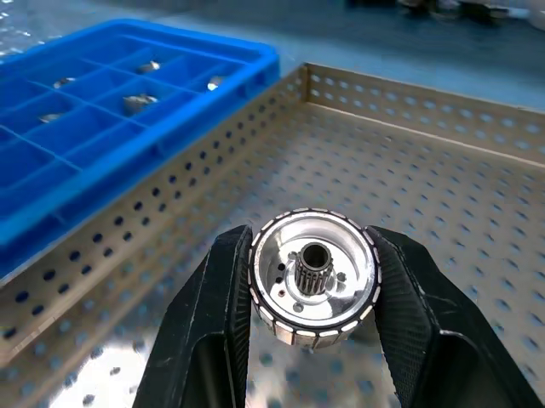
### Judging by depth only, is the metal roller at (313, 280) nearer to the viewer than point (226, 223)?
yes

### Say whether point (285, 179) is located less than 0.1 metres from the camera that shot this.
no

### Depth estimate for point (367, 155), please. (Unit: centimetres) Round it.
27 centimetres

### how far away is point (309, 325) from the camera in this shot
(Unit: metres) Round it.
0.08 metres

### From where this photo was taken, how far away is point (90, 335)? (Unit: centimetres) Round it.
18 centimetres

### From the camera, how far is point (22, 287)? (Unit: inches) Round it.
6 inches

